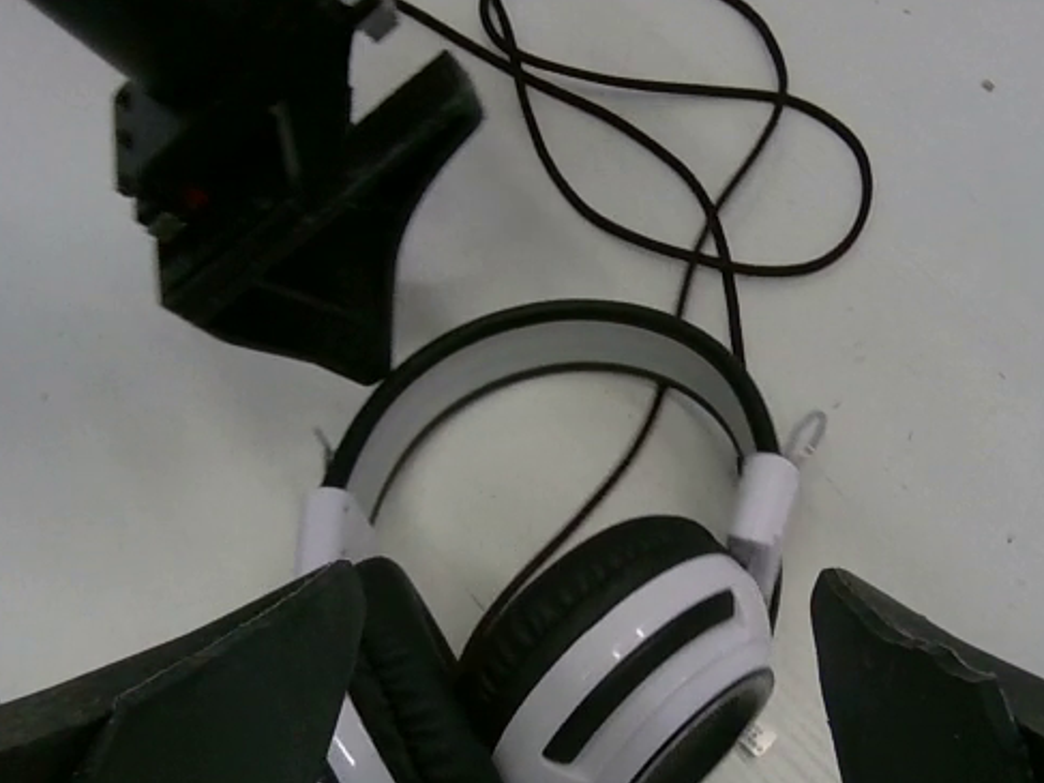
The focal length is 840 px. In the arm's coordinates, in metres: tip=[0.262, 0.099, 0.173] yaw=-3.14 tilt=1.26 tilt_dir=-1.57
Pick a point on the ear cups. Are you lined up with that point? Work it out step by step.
Ear cups: pixel (616, 685)
Going straight down, the gripper lands at: (592, 650)
Error right in the image ≈ 0.005 m
Error up in the image ≈ -0.008 m
Image right, in the arm's axes = (cos(yaw), sin(yaw)) = (cos(-3.14), sin(-3.14)) = (-1.000, -0.002)
Image up, in the arm's axes = (-sin(yaw), cos(yaw)) = (0.002, -1.000)
Move = error right × image right + error up × image up = 0.005 × (-1.000, -0.002) + (-0.008) × (0.002, -1.000) = (-0.005, 0.008) m
Target = tip + move = (0.262, 0.099) + (-0.005, 0.008) = (0.257, 0.107) m
Length of the move = √((-0.005)² + 0.008²) = 0.009 m
Lined up (within 0.02 m)? 0.009 < 0.02, so yes
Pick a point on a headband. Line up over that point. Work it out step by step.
Headband: pixel (556, 350)
Going straight down, the gripper lands at: (592, 650)
Error right in the image ≈ -0.019 m
Error up in the image ≈ 0.128 m
Image right, in the arm's axes = (cos(yaw), sin(yaw)) = (cos(-3.14), sin(-3.14)) = (-1.000, -0.002)
Image up, in the arm's axes = (-sin(yaw), cos(yaw)) = (0.002, -1.000)
Move = error right × image right + error up × image up = -0.019 × (-1.000, -0.002) + 0.128 × (0.002, -1.000) = (0.019, -0.128) m
Target = tip + move = (0.262, 0.099) + (0.019, -0.128) = (0.281, -0.029) m
Length of the move = √(0.019² + (-0.128)²) = 0.129 m
Lined up already (within 0.02 m)? 0.129 ≥ 0.02, so no
